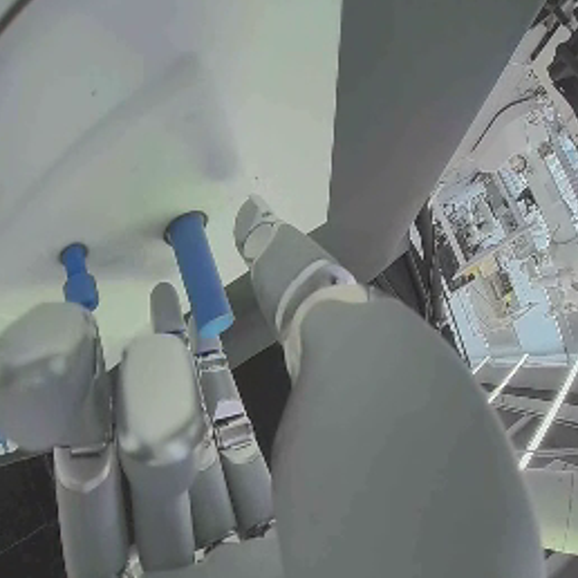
Say whether the blue peg seen at (196, 278) sits closer to the lens than the spot at pixel (411, 200) does.
yep

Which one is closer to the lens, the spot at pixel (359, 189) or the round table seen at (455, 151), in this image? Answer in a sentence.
I can't see the round table here.

